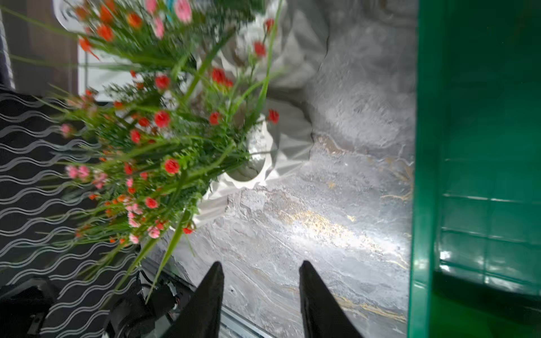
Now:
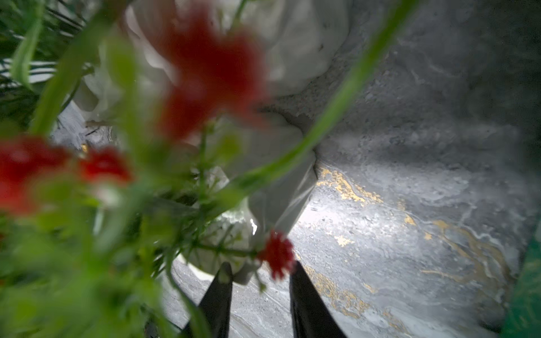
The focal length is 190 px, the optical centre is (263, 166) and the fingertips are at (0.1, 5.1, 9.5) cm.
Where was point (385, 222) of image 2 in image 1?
[356, 165]
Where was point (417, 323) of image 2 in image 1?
[383, 240]
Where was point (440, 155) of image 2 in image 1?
[381, 115]
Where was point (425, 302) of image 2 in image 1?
[386, 220]
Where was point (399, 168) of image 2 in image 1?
[360, 127]
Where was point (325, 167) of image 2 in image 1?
[318, 133]
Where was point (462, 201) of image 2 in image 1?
[397, 142]
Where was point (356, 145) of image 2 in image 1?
[335, 116]
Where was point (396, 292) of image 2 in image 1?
[367, 217]
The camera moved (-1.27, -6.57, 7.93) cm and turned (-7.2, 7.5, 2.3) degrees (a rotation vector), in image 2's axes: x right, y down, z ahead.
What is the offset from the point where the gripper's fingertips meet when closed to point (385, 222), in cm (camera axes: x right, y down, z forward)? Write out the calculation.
Same point in image 1: (356, 165)
Lens distortion: small
Without the rotation = (356, 165) rotated by (7.2, -7.5, -2.3) degrees = (327, 139)
Disparity in y = 139 − 222 = -83 px
Pixels from centre = 139 − 166 = -27 px
Depth = (focal length × move down − pixels from centre × move ahead) ÷ disparity = (190 × (-6.57) − (-27) × 7.93) ÷ (-83) = (-1248.3 − (-214.11)) ÷ (-83) = -1034.19 ÷ (-83) = 12.5 cm
Right of the camera ≈ 8.1 cm
Down from the camera ≈ 3.5 cm
From the fingertips = (right, down, depth) − fingertips = (8.1, 3.5, 12.5) − (0.1, 5.1, 9.5) = (8.0, -1.6, 3.0) cm
Is that point where the fingertips would close? no
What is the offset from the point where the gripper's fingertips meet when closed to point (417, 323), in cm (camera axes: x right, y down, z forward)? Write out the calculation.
Same point in image 1: (383, 240)
Lens distortion: small
Without the rotation = (383, 240) rotated by (7.2, -7.5, -2.3) degrees = (349, 206)
Disparity in y = 206 − 323 = -117 px
Pixels from centre = 206 − 166 = 40 px
Depth = (focal length × move down − pixels from centre × move ahead) ÷ disparity = (190 × (-6.57) − 40 × 7.93) ÷ (-117) = (-1248.3 − 317.2) ÷ (-117) = -1565.5 ÷ (-117) = 13.4 cm
Right of the camera ≈ 10.9 cm
Down from the camera ≈ 10.4 cm
From the fingertips = (right, down, depth) − fingertips = (10.9, 10.4, 13.4) − (0.1, 5.1, 9.5) = (10.8, 5.3, 3.9) cm
Is that point where the fingertips would close? no
